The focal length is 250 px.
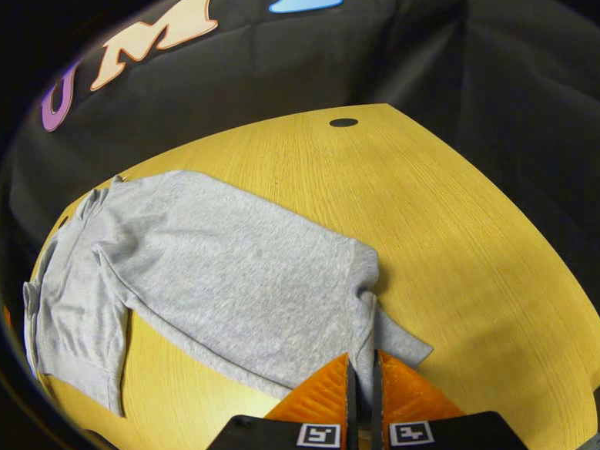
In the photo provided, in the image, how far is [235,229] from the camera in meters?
0.26

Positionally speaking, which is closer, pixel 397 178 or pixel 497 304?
pixel 497 304

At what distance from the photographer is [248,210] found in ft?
0.90

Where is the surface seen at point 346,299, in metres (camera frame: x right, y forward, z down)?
(0.032, 0.166, 0.060)

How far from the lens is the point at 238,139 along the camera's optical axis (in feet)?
1.60

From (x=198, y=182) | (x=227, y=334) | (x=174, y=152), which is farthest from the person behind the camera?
(x=174, y=152)

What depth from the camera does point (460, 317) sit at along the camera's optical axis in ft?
0.46

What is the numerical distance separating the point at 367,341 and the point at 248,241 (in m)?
0.16

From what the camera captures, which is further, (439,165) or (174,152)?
(174,152)

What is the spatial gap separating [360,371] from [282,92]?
24.56 inches

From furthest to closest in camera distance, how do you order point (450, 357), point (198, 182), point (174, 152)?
point (174, 152) > point (198, 182) > point (450, 357)

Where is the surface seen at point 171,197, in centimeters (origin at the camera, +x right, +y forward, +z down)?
(-20.3, 34.4, -5.2)

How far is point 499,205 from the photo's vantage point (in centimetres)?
21.4

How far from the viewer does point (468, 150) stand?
56.1 centimetres

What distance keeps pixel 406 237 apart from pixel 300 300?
11.4 cm

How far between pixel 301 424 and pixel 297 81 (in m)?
0.65

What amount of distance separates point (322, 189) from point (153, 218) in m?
0.25

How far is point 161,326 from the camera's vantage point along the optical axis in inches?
7.27

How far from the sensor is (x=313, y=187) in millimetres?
289

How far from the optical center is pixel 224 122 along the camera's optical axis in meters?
0.57

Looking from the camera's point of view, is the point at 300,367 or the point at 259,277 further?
the point at 259,277

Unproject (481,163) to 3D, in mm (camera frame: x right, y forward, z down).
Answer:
(482, 528, -213)
